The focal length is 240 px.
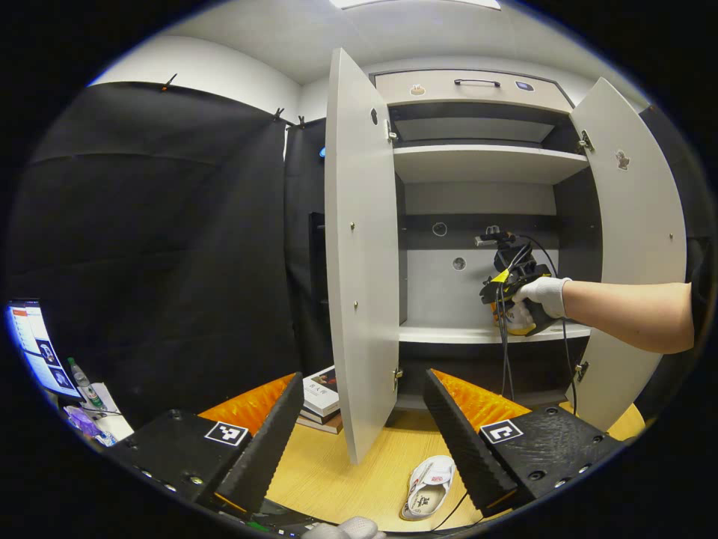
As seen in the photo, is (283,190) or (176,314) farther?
(283,190)

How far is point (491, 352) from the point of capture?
0.61 m

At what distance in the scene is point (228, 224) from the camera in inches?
31.92

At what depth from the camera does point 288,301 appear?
107.8cm

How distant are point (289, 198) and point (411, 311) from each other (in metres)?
0.80

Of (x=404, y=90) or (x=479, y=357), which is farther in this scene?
(x=479, y=357)

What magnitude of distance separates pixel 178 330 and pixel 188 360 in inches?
5.16

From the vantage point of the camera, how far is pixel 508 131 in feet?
1.62

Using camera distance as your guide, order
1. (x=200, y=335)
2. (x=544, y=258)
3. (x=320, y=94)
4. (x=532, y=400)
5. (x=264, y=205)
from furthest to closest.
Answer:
(x=320, y=94)
(x=264, y=205)
(x=200, y=335)
(x=544, y=258)
(x=532, y=400)

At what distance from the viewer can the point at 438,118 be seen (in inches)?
19.41

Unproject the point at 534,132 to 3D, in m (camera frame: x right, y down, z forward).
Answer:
(0.517, -0.471, 0.449)

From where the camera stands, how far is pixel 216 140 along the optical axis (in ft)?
2.28

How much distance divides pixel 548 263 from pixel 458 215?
34.1 cm

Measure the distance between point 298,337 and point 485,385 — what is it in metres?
0.90

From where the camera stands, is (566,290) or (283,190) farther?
(283,190)

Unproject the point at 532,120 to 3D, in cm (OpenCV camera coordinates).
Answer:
(46.4, -46.3, 38.9)

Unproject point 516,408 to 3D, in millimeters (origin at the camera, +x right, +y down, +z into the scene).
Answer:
(75, 77, 78)

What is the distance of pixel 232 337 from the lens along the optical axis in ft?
2.65

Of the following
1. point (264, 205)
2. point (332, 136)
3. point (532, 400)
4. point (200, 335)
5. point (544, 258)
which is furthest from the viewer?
point (264, 205)

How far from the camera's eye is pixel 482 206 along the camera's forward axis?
61.9cm

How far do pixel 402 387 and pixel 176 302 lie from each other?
30.14 inches

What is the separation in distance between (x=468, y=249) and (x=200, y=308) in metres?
0.92

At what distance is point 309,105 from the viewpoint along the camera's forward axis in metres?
1.37
